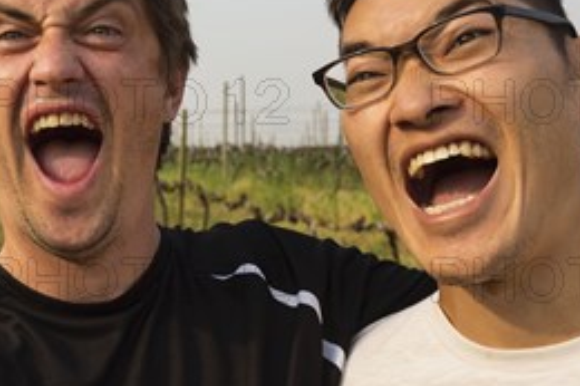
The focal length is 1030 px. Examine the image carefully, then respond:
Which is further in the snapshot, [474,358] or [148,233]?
[148,233]

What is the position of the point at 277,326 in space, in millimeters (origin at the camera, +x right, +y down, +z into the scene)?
(-29, 296, 2291)

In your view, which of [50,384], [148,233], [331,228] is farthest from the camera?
[331,228]

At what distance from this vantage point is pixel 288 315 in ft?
7.70

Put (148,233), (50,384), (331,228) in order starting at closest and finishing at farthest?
(50,384), (148,233), (331,228)

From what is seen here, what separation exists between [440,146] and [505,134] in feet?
0.44

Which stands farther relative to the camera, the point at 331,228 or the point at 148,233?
the point at 331,228

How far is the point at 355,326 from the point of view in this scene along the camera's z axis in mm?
2454

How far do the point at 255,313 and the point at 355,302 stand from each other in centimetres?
33

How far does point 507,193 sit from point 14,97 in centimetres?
123

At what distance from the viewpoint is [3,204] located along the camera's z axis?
2.60m

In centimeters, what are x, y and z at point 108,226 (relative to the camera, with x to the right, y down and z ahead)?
(-43, 8, 241)

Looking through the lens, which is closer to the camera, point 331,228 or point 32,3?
point 32,3

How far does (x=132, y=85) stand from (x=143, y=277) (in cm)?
54

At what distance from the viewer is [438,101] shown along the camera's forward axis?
2184 millimetres

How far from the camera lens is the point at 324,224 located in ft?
51.7

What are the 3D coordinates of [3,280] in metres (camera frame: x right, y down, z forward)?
(-0.62, 0.19, 2.20)

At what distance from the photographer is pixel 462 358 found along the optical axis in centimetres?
206

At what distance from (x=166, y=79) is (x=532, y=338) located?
48.2 inches

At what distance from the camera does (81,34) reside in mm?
2526

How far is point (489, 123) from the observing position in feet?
7.15

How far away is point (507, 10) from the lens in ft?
7.22

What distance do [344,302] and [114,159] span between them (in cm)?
67
